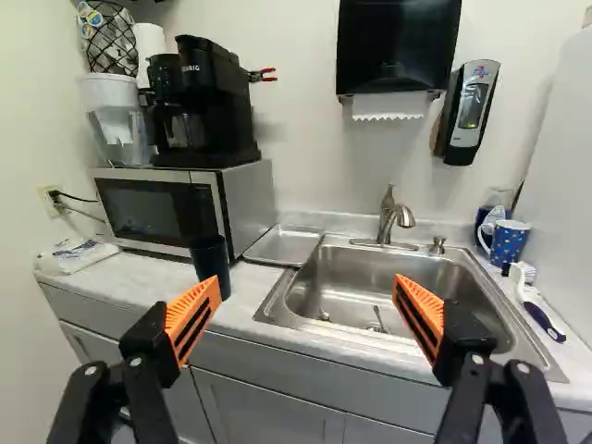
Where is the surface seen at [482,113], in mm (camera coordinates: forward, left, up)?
(659, -540, 358)

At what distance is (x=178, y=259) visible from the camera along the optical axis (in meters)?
0.79

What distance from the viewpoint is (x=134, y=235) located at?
2.569 feet

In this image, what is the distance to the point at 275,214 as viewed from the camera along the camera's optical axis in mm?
1028

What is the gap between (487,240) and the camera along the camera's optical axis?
2.526ft

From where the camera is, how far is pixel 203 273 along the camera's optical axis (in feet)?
1.80

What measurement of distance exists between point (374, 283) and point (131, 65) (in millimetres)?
1279

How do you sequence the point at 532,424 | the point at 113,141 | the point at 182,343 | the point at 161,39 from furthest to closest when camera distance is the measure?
the point at 161,39
the point at 113,141
the point at 182,343
the point at 532,424

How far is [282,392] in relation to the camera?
1.832 feet

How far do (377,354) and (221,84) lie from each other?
791 mm

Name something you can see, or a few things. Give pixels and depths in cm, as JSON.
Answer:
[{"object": "sink", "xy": [338, 326], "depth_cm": 50.8}, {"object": "shallow metal tray", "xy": [285, 245], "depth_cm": 89.2}, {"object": "brush", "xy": [539, 313], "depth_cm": 49.9}, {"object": "dark cup", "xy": [212, 263], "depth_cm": 53.8}, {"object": "microwave", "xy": [166, 208], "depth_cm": 69.0}, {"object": "blue dotted mug", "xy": [508, 243], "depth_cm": 68.2}]

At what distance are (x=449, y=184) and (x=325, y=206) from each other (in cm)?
49.4

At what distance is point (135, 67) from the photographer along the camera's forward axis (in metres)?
0.84

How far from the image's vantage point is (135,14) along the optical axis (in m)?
0.90

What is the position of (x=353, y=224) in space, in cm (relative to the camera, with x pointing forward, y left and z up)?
(97.3, -21.6, 3.0)

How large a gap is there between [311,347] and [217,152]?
65.7 cm

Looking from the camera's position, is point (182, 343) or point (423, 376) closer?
point (182, 343)

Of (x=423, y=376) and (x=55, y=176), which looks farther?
(x=55, y=176)
